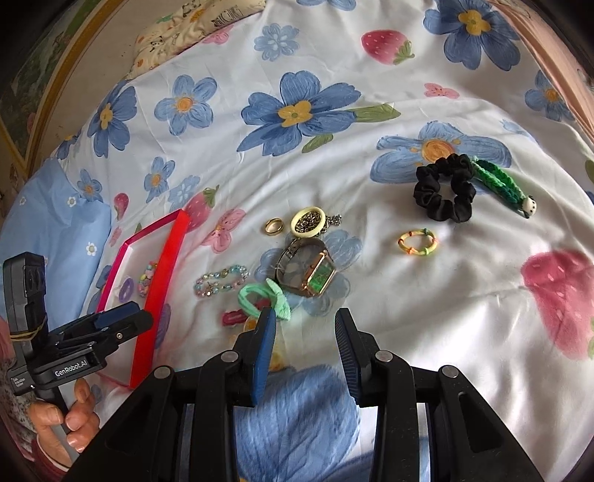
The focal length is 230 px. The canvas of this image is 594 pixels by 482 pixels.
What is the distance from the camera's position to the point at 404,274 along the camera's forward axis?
0.164 m

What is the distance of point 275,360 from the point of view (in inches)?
6.47

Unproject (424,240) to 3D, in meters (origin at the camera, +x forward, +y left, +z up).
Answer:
(0.172, -0.103, 0.011)

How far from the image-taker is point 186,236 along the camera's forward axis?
358 mm

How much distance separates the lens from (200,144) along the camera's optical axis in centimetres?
49.9

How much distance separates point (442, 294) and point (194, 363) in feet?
0.729

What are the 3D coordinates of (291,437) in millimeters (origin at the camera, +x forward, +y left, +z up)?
(111, 6, -117)

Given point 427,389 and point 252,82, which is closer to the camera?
point 427,389

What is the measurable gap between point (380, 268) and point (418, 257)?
0.110 feet

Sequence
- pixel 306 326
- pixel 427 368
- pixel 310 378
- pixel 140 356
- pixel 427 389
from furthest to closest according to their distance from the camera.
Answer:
1. pixel 140 356
2. pixel 306 326
3. pixel 310 378
4. pixel 427 368
5. pixel 427 389

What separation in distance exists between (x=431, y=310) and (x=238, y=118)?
55.0 cm

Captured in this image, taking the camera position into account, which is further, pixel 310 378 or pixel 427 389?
pixel 310 378

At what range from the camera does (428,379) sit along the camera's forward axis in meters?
0.066

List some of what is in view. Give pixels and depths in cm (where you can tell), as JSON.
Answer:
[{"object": "small yellow hair tie", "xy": [417, 243]}, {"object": "gold ring", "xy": [273, 225]}, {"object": "green hair tie", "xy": [263, 298]}, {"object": "black scrunchie", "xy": [443, 193], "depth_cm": 17.5}, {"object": "blue pillow", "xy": [51, 222]}, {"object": "green braided band", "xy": [501, 185]}]

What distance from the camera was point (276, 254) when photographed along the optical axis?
0.796 feet

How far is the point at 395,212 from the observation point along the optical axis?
0.199m

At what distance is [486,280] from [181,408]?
0.622ft

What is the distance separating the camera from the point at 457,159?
0.533 feet
